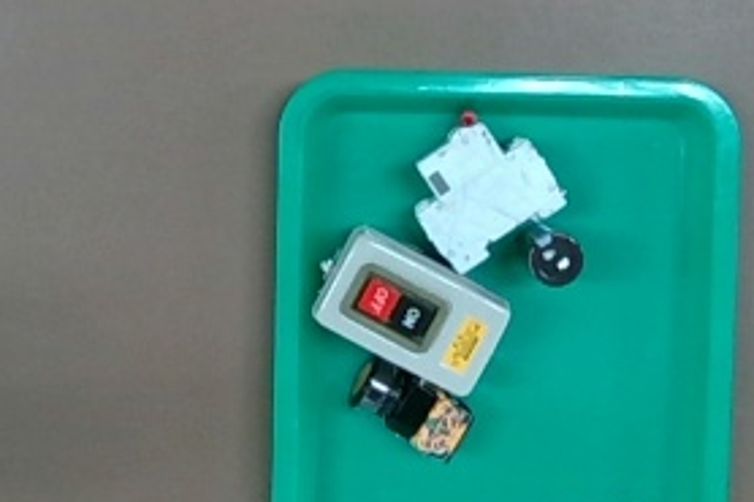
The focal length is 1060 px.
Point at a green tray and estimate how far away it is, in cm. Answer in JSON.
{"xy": [603, 397], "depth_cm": 62.6}
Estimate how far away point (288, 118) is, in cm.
59.3
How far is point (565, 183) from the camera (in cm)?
61.9
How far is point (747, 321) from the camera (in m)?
0.627
